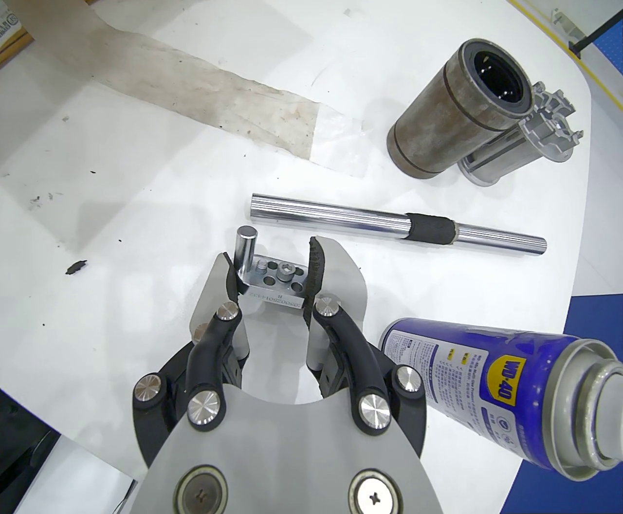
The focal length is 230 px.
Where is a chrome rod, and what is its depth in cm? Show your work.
Pixel: (350, 222)
Endpoints: (397, 239), (400, 213)
Apparent size = √((400 - 397)² + (239 - 213)²) = 26 px
True size ≈ 1.6 cm
Depth = focal length · true size / apparent size = 230 · 1.6 / 26 = 14.2 cm
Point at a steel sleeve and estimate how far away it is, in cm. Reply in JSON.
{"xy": [452, 127], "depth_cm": 12.1}
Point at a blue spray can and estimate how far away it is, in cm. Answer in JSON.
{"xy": [487, 385], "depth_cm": 7.6}
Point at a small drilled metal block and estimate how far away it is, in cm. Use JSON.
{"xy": [274, 292], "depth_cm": 10.6}
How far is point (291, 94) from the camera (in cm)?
16.8
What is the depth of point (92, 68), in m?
0.14
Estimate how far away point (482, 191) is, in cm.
18.5
